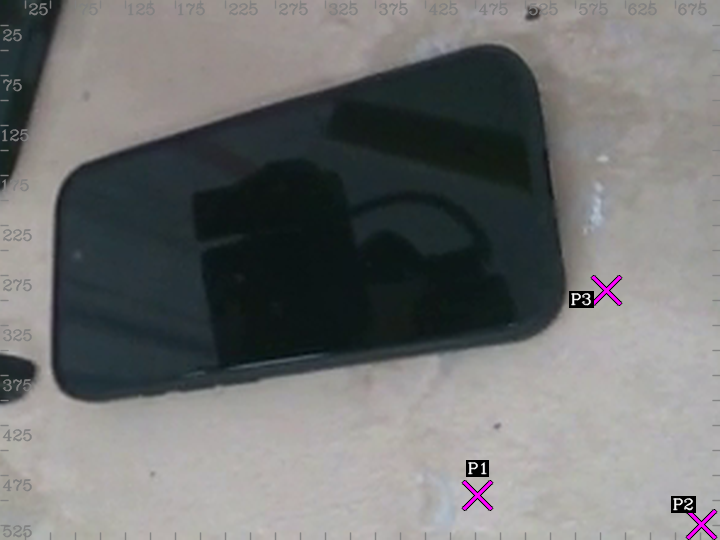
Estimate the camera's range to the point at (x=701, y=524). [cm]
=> 20.3 cm
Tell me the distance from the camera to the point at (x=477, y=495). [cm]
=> 22.4 cm
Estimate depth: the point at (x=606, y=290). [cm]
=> 22.2 cm
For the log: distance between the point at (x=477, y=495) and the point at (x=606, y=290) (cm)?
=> 5.5 cm
